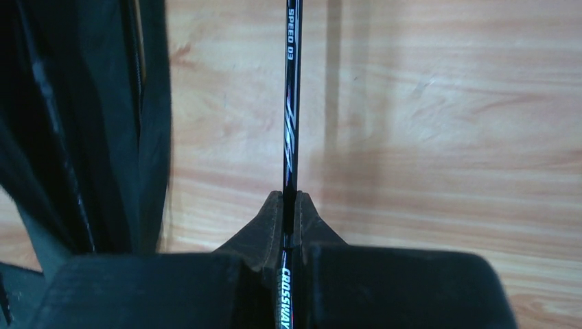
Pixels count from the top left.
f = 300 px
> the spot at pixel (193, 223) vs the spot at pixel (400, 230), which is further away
The spot at pixel (193, 223)
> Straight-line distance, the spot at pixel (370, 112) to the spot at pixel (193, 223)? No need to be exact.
Roughly 15 cm
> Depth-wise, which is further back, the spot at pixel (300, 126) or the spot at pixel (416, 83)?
The spot at pixel (300, 126)
